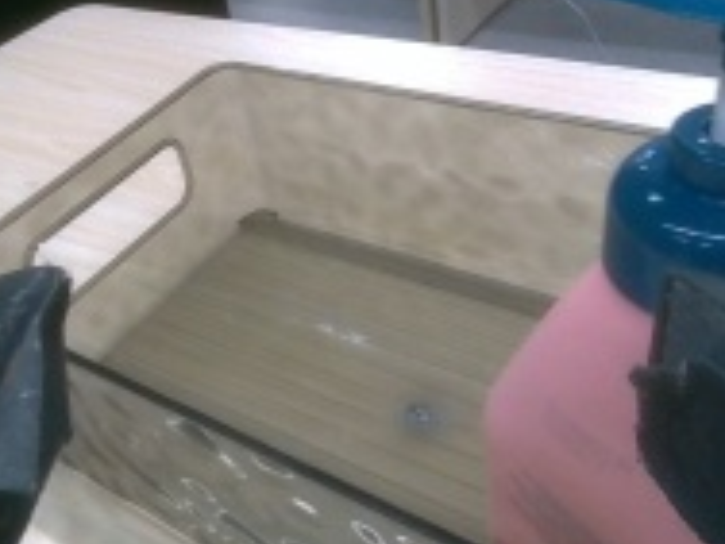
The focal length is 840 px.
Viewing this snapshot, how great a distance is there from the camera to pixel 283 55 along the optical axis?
0.51 m

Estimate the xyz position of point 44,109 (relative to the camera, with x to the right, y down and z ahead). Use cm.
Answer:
(-19.7, -10.0, 49.9)

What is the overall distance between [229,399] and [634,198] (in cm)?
18.9

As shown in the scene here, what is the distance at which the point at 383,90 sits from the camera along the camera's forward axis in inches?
12.15

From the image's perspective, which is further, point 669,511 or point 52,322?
point 669,511

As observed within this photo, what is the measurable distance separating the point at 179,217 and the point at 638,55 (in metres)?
1.59

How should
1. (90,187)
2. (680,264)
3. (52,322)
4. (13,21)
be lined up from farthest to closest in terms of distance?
(13,21) → (90,187) → (680,264) → (52,322)

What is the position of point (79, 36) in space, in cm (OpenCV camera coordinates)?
(-20.4, -17.0, 58.4)

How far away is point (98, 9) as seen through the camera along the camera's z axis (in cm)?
62.0

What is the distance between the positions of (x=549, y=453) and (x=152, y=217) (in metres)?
0.27

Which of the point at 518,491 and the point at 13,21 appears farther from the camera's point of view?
the point at 13,21

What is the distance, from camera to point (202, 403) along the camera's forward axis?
0.30 metres

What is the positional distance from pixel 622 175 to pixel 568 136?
0.441 feet

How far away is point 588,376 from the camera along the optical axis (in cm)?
15.9

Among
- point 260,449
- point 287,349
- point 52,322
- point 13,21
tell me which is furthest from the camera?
point 13,21

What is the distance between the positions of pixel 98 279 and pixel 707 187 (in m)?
0.23

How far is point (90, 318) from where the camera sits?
312mm

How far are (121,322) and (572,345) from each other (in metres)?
0.21

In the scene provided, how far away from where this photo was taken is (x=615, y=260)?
0.15m

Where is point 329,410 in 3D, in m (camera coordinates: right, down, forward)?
(-0.012, 0.048, 0.290)

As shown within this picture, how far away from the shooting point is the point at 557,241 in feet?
1.01

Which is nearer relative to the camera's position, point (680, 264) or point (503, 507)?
point (680, 264)

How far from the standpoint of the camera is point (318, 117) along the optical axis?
1.086ft
